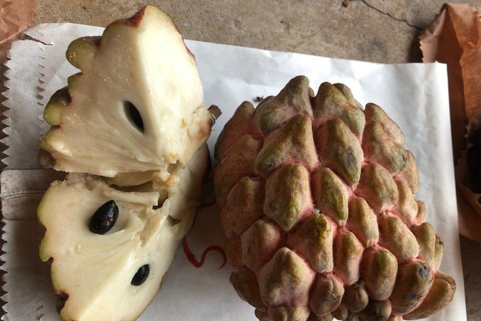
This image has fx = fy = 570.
Camera distance of the cut custard apple half seen at (128, 104)? Round it. Tell me briefly. I'd say 0.26 m.
Given 0.6 m, is the black seed seen at (104, 218) nearer the camera than that? Write 1 for yes and 0 for no. 1
At what distance from the camera does the spot at pixel (286, 218) appear? Round it. Tell me briefly. Approximately 0.24 m.
Depth to the spot at pixel (150, 28), please. Round it. Tell me briefly. The spot at pixel (150, 28) sits about 0.25 m away.
Could you estimate how far the spot at pixel (115, 137) is from the camera? Round it. Tell me briefly. 0.26 m or so.
